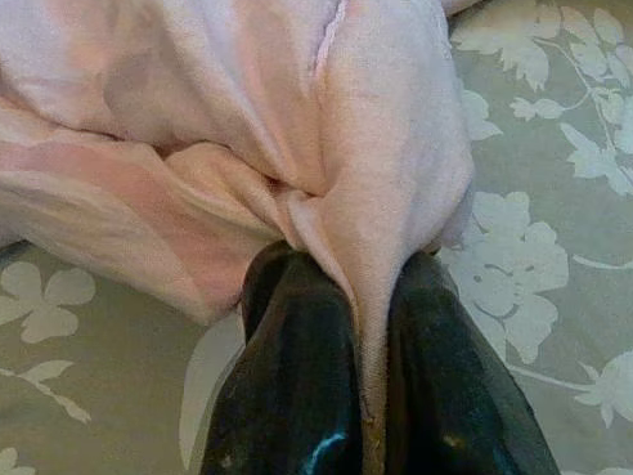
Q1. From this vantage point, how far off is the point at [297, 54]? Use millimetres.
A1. 97 millimetres

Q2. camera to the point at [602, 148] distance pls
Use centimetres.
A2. 27.7 centimetres

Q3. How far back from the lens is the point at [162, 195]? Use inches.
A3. 4.6 inches

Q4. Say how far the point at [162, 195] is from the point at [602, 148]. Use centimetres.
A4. 25.2 centimetres

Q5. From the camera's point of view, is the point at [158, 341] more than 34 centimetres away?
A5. no

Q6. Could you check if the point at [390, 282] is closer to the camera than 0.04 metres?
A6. no

